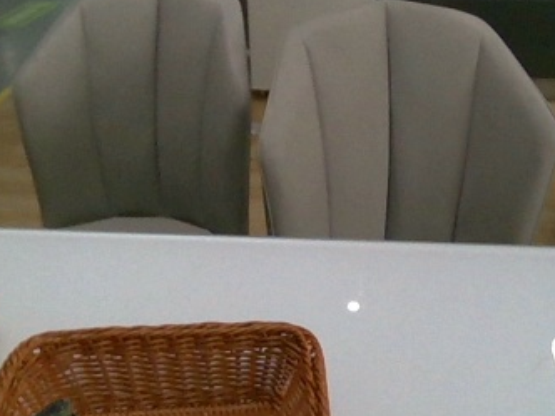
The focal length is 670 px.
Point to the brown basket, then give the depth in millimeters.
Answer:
[248, 413], 531 millimeters

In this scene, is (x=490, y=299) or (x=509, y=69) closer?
(x=490, y=299)

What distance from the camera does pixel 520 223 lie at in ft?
3.438

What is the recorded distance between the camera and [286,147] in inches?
38.92

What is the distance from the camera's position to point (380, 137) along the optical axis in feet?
3.453

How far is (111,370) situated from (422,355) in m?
0.285

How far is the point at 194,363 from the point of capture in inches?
21.11

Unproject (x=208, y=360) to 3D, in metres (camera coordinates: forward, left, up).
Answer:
(0.536, 0.056, -0.124)

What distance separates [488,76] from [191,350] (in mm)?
696

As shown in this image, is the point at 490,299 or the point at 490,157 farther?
the point at 490,157

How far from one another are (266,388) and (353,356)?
105mm

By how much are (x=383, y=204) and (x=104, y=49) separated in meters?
0.575

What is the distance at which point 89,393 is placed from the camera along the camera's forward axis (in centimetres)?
53.8

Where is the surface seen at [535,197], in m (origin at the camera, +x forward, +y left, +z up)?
(1.032, -0.404, 0.015)

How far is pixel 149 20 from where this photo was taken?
1.211 metres

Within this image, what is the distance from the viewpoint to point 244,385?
21.29 inches

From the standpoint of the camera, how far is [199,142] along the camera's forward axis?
4.097ft

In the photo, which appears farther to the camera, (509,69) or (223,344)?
(509,69)
